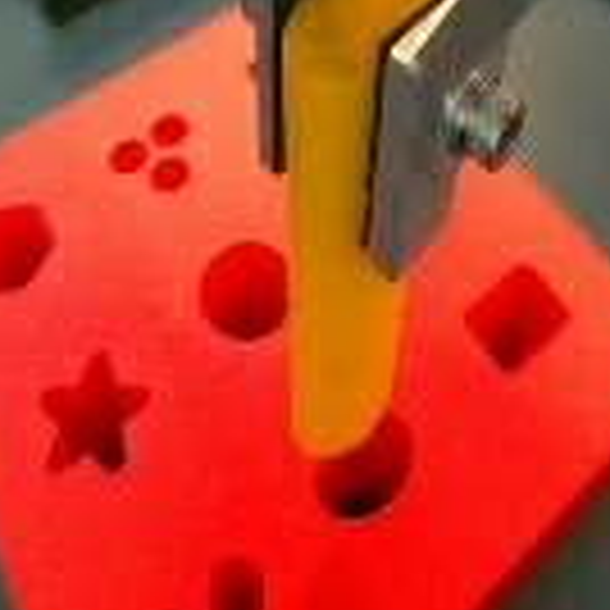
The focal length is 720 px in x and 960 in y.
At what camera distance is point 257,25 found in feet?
0.438

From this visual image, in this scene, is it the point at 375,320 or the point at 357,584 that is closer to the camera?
the point at 375,320

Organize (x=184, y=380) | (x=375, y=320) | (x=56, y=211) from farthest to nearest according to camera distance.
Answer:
1. (x=56, y=211)
2. (x=184, y=380)
3. (x=375, y=320)

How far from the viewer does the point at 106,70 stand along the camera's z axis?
0.401 metres

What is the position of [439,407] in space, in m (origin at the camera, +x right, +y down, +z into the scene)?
(0.046, 0.027, 0.247)

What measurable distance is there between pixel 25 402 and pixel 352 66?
170mm

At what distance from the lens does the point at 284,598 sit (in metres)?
0.215

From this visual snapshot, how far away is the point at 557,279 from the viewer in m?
0.274

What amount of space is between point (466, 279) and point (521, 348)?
4.2 cm

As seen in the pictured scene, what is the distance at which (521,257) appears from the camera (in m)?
0.278

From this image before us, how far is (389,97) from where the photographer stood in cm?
11.6

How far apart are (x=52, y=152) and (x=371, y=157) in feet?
0.682

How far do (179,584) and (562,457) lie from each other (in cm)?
13.0

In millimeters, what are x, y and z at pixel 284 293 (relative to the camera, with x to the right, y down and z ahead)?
(-8, -3, 284)

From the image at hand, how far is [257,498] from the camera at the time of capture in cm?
23.0

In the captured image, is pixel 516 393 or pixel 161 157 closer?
pixel 516 393

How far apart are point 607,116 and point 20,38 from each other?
33.4 cm

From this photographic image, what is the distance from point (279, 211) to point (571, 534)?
5.89 inches

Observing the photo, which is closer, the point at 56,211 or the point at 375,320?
the point at 375,320

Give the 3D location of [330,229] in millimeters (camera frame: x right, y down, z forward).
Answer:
(5, -11, 140)

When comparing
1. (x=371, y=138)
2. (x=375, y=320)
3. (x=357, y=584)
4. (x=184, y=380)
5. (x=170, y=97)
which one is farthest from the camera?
(x=170, y=97)

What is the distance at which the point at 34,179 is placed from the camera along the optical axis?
0.292 metres

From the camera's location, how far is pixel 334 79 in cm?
12.1
